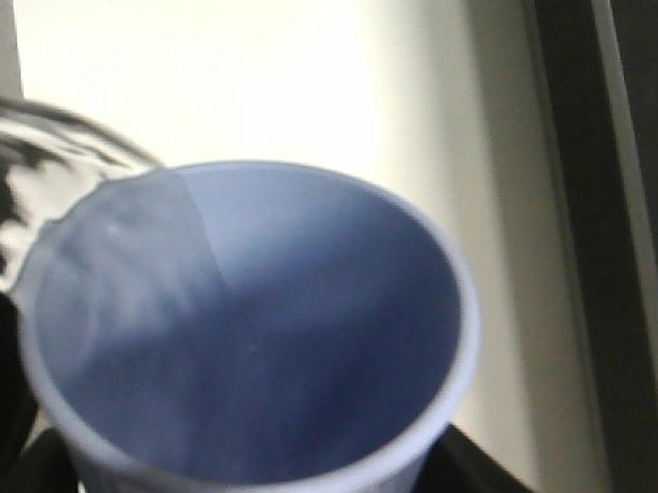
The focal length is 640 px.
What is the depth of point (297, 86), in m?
0.369
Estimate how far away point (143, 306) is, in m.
0.153
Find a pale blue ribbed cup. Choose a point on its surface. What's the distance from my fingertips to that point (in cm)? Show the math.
Where the fingertips would meet: pixel (253, 474), depth ≈ 11.7 cm
Pale blue ribbed cup: pixel (249, 404), depth ≈ 17.7 cm
Forward = object depth - fingertip depth = 17.7 - 11.7 = 6.0 cm
Right of the fingertips ≈ -0.1 cm
Down from the fingertips ≈ -0.3 cm
Straight-line distance = sqrt(forward^2 + right^2 + down^2) = sqrt(6.0^2 + (-0.1)^2 + (-0.3)^2) = 6.0 cm
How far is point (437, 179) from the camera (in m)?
0.345
